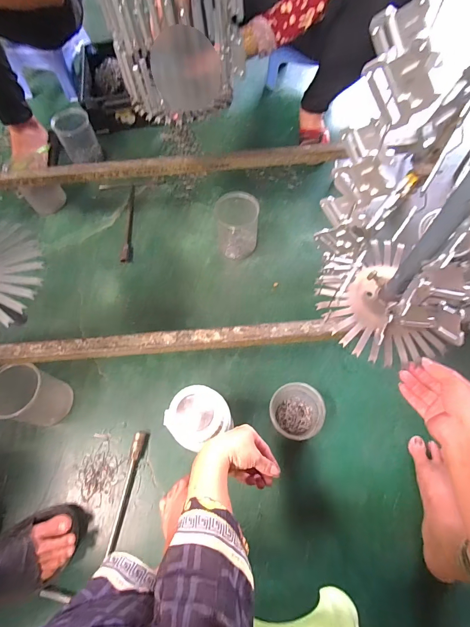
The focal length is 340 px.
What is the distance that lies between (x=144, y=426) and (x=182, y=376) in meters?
0.13

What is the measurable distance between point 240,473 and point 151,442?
9.97 inches

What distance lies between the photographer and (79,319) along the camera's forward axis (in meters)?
0.83

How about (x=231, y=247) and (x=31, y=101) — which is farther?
(x=31, y=101)

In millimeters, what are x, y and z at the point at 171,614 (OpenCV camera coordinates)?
(-55, 259, 289)

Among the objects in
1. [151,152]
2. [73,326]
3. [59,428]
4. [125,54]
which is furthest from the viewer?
[151,152]

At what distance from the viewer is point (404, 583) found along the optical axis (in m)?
0.57

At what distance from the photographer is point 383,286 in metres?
0.48

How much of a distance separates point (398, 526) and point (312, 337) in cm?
37.4

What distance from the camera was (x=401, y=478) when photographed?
63.5 centimetres

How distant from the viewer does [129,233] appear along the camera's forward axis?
0.93 metres

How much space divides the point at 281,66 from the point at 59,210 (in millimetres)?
907

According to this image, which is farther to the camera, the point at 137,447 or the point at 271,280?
the point at 271,280

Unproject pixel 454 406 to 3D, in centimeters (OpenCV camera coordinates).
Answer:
(25.0, 10.6, 38.2)

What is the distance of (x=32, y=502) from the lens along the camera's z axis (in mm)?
638

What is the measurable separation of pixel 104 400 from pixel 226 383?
0.886ft

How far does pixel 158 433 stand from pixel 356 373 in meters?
0.44

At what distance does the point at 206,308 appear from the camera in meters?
0.83

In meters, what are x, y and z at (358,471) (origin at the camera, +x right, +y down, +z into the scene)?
(0.239, 0.304, 0.647)

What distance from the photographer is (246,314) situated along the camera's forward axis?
2.681 feet

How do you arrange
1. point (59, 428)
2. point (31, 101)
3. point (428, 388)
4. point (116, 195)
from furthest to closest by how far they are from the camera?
point (31, 101)
point (116, 195)
point (59, 428)
point (428, 388)

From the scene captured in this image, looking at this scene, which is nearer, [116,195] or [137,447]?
[137,447]

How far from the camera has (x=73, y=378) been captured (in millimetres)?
754
